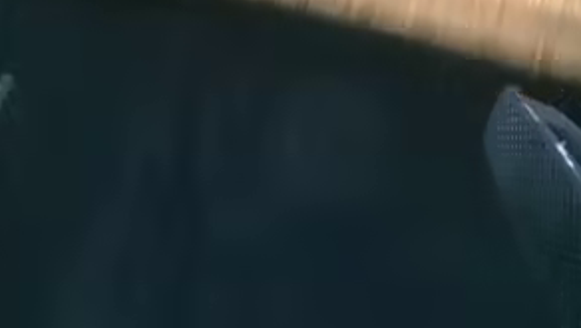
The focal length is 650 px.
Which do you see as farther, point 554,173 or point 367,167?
point 367,167

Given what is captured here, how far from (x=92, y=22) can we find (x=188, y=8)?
0.045 metres

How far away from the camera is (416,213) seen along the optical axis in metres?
0.299

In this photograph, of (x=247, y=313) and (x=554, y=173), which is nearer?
(x=554, y=173)

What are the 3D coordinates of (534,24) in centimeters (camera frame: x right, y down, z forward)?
(9.7, -5.7, 27.3)

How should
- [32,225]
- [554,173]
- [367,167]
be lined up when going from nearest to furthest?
[554,173], [32,225], [367,167]

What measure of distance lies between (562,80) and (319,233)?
133 mm

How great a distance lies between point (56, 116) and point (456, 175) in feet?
0.598

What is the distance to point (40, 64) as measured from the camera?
0.926 feet

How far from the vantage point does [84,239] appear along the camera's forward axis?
27.8 centimetres

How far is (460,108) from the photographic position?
0.307 m

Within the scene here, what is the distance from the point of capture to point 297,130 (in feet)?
0.970

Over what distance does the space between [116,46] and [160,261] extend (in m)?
0.100

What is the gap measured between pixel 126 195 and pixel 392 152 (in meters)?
0.121

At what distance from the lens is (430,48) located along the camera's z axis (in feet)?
1.007

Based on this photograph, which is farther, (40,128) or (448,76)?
(448,76)

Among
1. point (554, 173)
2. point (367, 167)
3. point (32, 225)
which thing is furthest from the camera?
point (367, 167)

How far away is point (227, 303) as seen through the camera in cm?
28.4

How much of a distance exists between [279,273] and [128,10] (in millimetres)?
138

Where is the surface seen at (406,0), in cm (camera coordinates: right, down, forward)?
(4.8, -6.8, 27.5)

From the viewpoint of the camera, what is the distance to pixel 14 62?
281mm

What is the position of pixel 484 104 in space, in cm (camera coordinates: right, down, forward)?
(8.7, -2.8, 30.8)

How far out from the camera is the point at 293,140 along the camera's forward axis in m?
0.295
